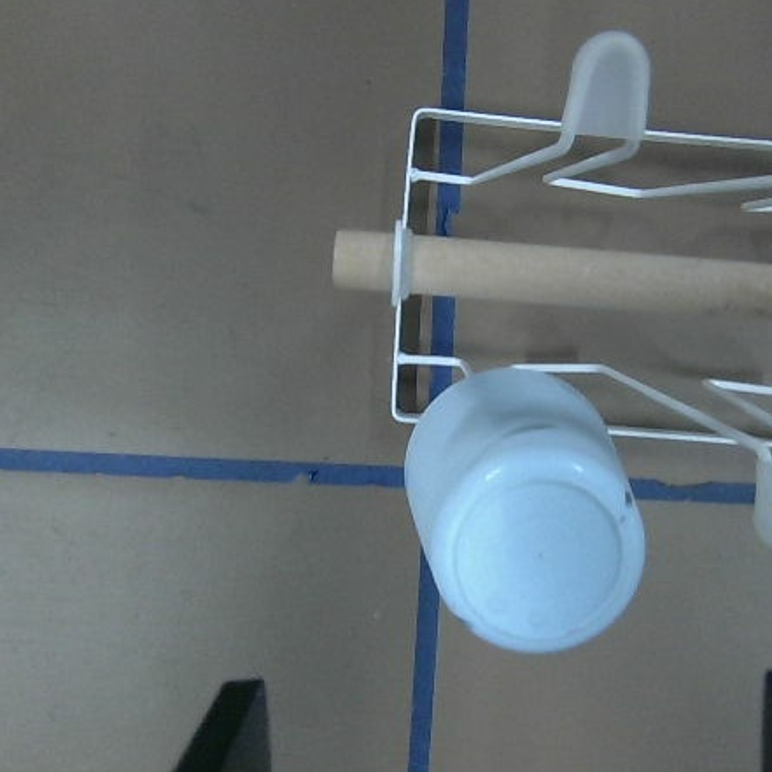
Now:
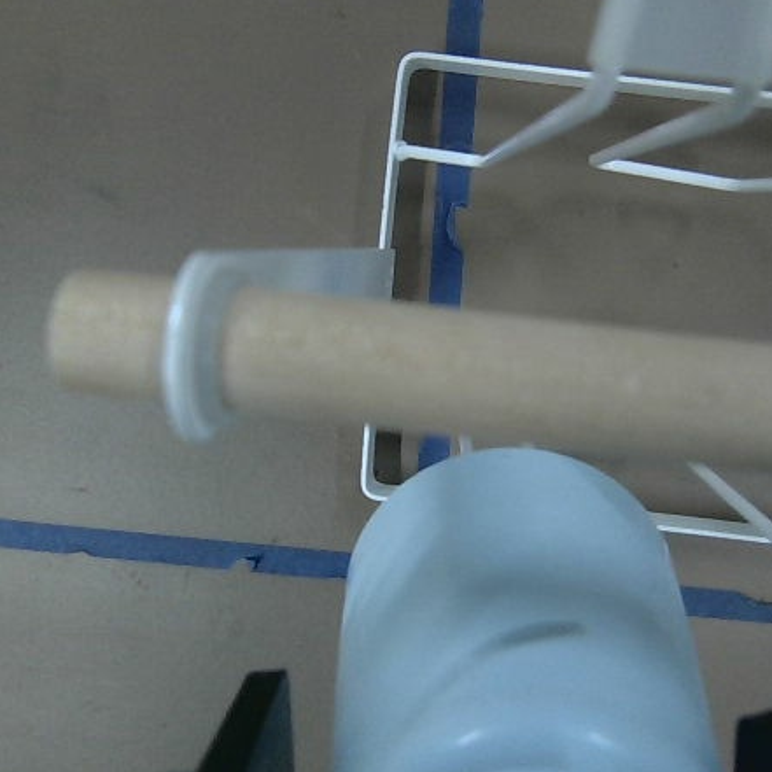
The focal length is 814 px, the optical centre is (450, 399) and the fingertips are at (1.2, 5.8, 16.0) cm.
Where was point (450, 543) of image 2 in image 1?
[483, 404]
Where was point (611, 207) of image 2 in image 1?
[558, 211]
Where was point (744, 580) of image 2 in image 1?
[661, 471]
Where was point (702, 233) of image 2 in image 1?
[620, 228]
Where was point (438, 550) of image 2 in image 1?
[477, 407]
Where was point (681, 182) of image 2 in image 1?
[604, 192]
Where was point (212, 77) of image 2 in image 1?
[276, 127]
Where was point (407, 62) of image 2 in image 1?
[417, 114]
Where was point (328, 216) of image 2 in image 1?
[362, 220]
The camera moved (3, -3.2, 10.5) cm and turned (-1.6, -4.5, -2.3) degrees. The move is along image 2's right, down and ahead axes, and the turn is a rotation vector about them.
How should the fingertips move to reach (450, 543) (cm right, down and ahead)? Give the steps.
In image 1: (483, 404)
Lens distortion: small
With the camera's turn undone = (483, 404) rotated by (1.6, 4.5, 2.3) degrees = (548, 384)
Disparity in y = 384 - 543 = -159 px
Pixels from centre = 384 - 399 = -15 px
Depth = (focal length * move down - pixels from centre * move ahead) / disparity = (814 * (-3.2) - (-15) * 10.5) / (-159) = (-2604.8 - (-157.5)) / (-159) = -2447.3 / (-159) = 15.4 cm
Right of the camera = (x - centre x) * depth / focal length = (450 - 450) * 15.4 / 814 = 0.0 cm
Down from the camera = (y - centre y) * depth / focal length = (543 - 399) * 15.4 / 814 = 2.7 cm
From the fingertips = (right, down, depth) - fingertips = (0.0, 2.7, 15.4) - (1.2, 5.8, 16.0) = (-1.2, -3.1, -0.6) cm
Between the fingers? no
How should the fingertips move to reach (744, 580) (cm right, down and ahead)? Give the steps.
In image 1: (661, 471)
Lens distortion: small
With the camera's turn undone = (661, 471) rotated by (1.6, 4.5, 2.3) degrees = (728, 459)
Disparity in y = 459 - 580 = -121 px
Pixels from centre = 459 - 399 = 60 px
Depth = (focal length * move down - pixels from centre * move ahead) / disparity = (814 * (-3.2) - 60 * 10.5) / (-121) = (-2604.8 - 630) / (-121) = -3234.8 / (-121) = 26.7 cm
Right of the camera = (x - centre x) * depth / focal length = (744 - 450) * 26.7 / 814 = 9.6 cm
Down from the camera = (y - centre y) * depth / focal length = (580 - 399) * 26.7 / 814 = 5.9 cm
From the fingertips = (right, down, depth) - fingertips = (9.6, 5.9, 26.7) - (1.2, 5.8, 16.0) = (8.4, 0.1, 10.7) cm
Between the fingers? no
